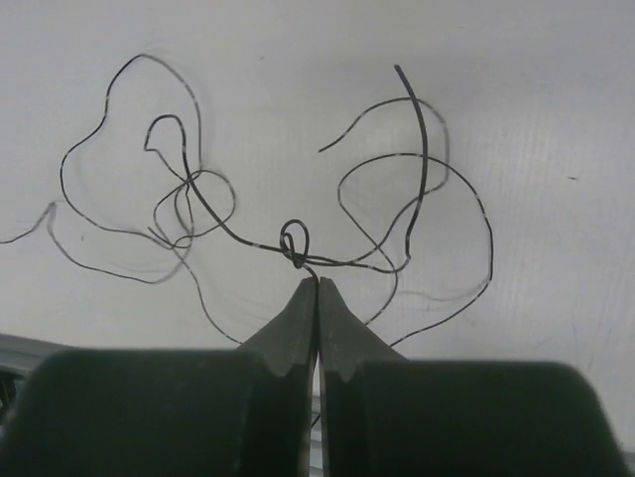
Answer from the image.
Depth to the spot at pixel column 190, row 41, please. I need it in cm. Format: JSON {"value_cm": 29.5}
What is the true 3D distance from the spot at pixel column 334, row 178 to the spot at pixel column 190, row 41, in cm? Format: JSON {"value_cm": 15.4}
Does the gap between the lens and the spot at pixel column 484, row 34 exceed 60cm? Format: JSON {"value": false}
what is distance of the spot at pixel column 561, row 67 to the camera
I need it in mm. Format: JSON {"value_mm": 243}
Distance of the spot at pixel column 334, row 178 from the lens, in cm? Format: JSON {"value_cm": 29.3}
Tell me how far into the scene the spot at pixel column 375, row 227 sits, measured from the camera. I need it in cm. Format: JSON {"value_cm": 29.5}
